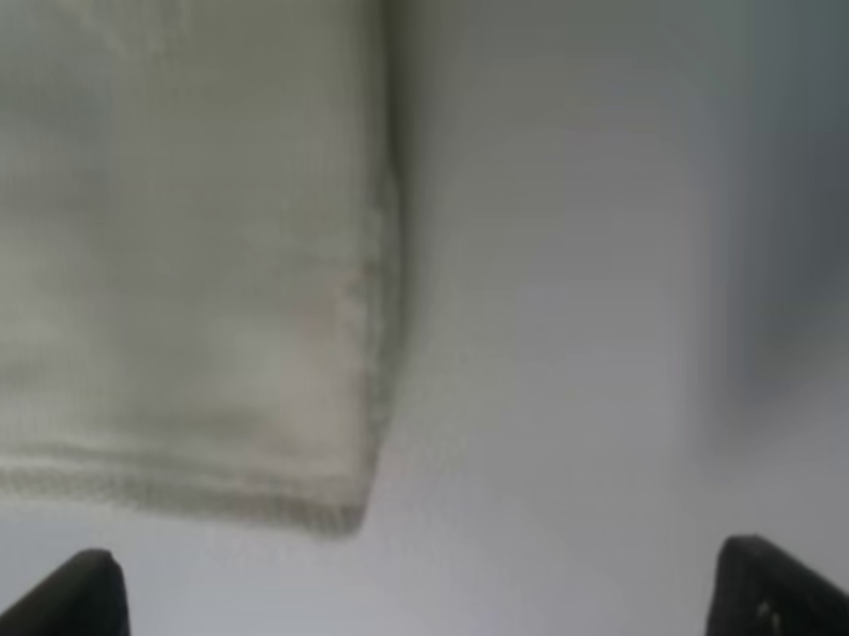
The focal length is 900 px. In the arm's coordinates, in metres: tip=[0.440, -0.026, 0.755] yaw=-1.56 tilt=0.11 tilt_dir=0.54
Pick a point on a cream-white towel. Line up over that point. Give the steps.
Cream-white towel: pixel (140, 297)
Going straight down, the gripper lands at: (410, 518)
Error right in the picture: about -0.040 m
Error up in the picture: about 0.036 m
Picture right, in the arm's axes = (cos(yaw), sin(yaw)) = (cos(-1.56), sin(-1.56)) = (0.011, -1.000)
Picture up, in the arm's axes = (-sin(yaw), cos(yaw)) = (1.000, 0.011)
Move = error right * picture right + error up * picture up = -0.040 * (0.011, -1.000) + 0.036 * (1.000, 0.011) = (0.036, 0.040) m
Goal = tip + move = (0.440, -0.026) + (0.036, 0.040) = (0.476, 0.014) m
Distance to move = sqrt(0.036^2 + 0.040^2) = 0.054 m
Lined up before moving (within 0.02 m)? 0.054 >= 0.02, so no
